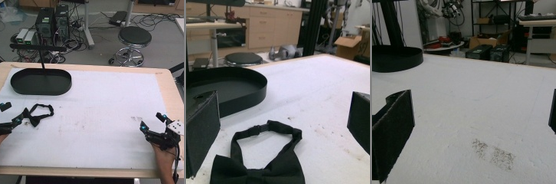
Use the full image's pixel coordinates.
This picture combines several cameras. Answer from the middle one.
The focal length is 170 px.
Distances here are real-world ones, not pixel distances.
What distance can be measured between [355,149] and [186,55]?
0.343 m

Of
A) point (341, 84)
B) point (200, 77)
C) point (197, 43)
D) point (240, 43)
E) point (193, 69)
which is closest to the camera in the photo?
point (200, 77)

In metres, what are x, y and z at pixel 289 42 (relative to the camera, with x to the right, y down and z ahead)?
(0.263, -1.123, 3.809)

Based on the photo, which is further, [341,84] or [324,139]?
[341,84]

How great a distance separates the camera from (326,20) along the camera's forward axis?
13.145 ft

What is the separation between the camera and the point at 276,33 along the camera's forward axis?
11.345 ft

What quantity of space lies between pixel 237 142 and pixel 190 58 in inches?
105.28

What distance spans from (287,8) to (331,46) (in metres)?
1.296

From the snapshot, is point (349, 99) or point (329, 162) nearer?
point (329, 162)

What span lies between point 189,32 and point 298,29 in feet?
7.915

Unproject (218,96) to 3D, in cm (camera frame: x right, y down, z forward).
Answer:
(-12.2, 0.9, 33.5)

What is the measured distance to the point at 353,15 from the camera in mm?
4017

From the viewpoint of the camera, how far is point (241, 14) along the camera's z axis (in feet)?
9.090

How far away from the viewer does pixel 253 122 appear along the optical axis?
0.274 m

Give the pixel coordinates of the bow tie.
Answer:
(258, 172)

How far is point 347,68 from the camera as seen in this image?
61.4cm

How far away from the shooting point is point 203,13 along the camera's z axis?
226.1cm

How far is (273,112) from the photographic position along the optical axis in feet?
1.009
